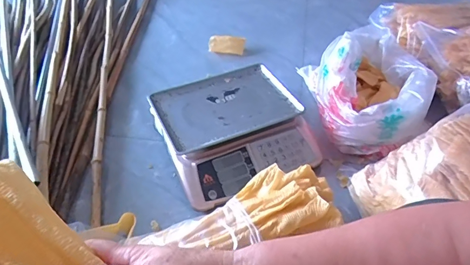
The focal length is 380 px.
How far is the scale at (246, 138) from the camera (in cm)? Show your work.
Edges: (170, 156), (302, 104)
Real size: about 35.2 cm
Apparent size = sqrt((302 - 170)^2 + (156 - 104)^2) = 142 px
Depth = focal length * real size / apparent size = 380 * 35.2 / 142 = 94.2 cm
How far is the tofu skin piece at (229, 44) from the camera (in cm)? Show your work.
Edges: (208, 42), (244, 46)
Real size: about 12.2 cm
Apparent size = sqrt((244 - 208)^2 + (46 - 42)^2) = 36 px
Depth = focal length * real size / apparent size = 380 * 12.2 / 36 = 128.8 cm
